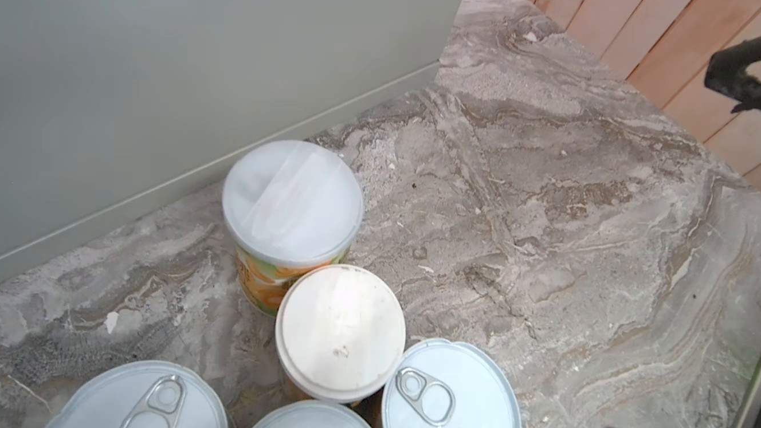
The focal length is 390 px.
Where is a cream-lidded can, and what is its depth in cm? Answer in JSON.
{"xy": [291, 195], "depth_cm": 20.9}
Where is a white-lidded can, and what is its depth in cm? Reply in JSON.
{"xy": [146, 410], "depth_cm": 17.3}
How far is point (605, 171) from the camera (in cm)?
41.5
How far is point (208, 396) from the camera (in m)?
0.182
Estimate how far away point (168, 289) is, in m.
0.259
